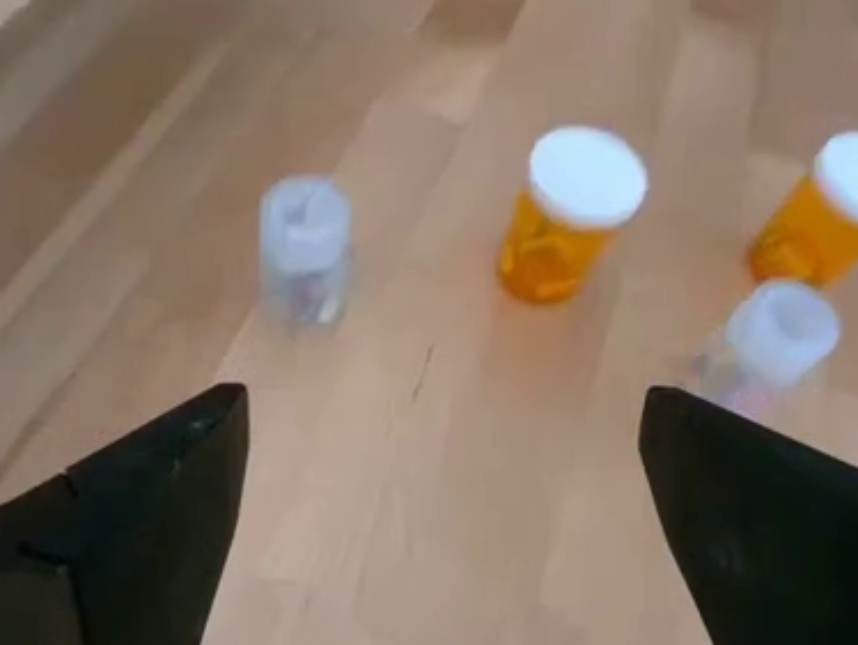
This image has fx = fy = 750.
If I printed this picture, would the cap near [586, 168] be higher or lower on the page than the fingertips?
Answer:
higher
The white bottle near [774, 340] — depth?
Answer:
approximately 0.261 m
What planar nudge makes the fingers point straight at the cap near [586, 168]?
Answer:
right by 0.070 m / up by 0.006 m
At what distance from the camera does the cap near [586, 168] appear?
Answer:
approximately 0.283 m
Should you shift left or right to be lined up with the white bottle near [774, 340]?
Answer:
right
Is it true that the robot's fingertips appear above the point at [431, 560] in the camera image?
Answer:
yes
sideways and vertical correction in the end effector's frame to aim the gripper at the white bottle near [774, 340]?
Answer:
right by 0.131 m / down by 0.048 m
